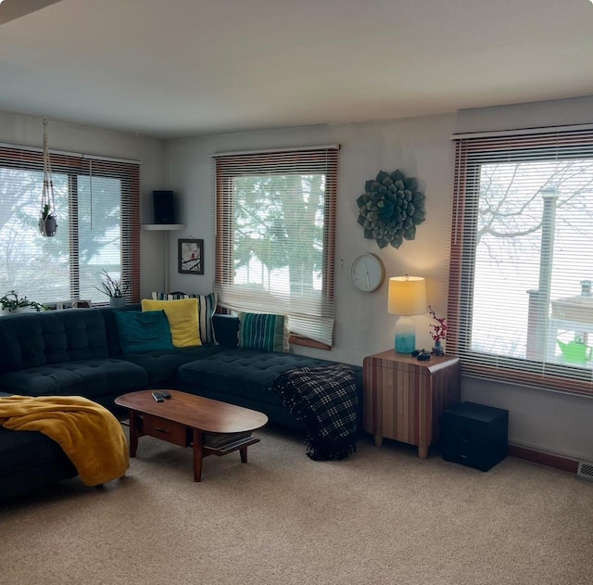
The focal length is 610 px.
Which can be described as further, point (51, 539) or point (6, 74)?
point (6, 74)

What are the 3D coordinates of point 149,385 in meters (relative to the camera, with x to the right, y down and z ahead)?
(-1.19, 0.75, 4.90)

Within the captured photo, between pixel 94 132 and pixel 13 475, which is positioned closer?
pixel 13 475

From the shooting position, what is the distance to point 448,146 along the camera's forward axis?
4.44m

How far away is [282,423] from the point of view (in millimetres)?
4426

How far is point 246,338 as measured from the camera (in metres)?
5.52

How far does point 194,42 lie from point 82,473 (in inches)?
93.3

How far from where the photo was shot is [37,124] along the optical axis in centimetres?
524

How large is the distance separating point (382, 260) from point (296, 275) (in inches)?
36.2

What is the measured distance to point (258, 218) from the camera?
5.70m

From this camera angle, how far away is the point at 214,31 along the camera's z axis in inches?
108

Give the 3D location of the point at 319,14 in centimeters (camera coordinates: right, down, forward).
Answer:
(9, -113, 247)

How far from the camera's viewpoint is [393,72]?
3.36 meters

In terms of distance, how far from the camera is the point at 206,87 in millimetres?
3857

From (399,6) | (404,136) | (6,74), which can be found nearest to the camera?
(399,6)

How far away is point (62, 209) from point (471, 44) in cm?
400

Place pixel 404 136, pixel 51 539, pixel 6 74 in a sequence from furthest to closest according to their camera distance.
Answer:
pixel 404 136 > pixel 6 74 > pixel 51 539

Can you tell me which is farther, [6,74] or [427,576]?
[6,74]

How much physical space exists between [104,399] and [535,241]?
10.8 ft

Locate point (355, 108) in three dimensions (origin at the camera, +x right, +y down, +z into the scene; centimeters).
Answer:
(42, -133, 438)

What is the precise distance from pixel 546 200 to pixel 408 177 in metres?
1.06

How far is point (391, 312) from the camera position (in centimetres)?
444

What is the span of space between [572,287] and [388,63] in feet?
6.29
